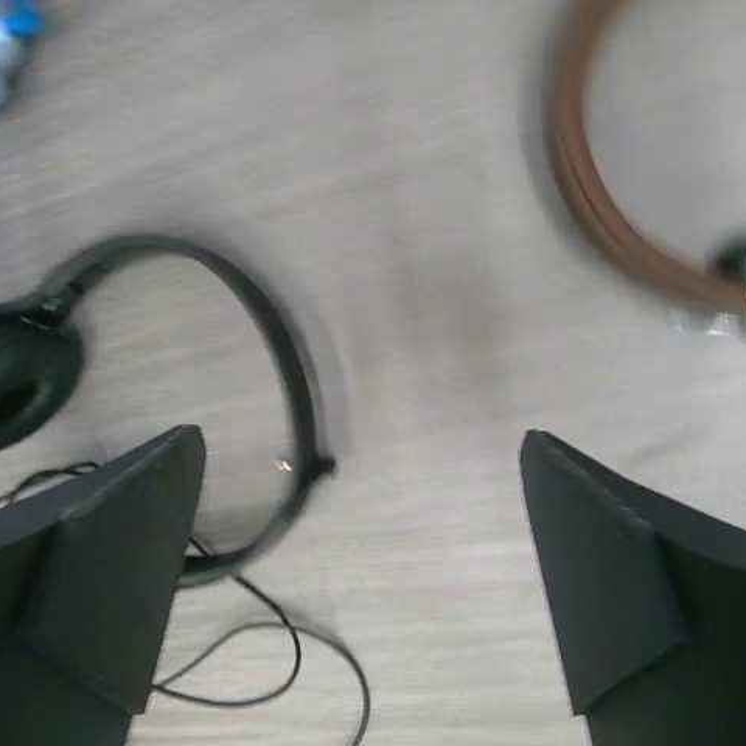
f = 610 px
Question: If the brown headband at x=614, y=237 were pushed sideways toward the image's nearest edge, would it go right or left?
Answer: right

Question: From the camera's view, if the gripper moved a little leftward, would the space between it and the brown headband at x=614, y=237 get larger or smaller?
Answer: larger

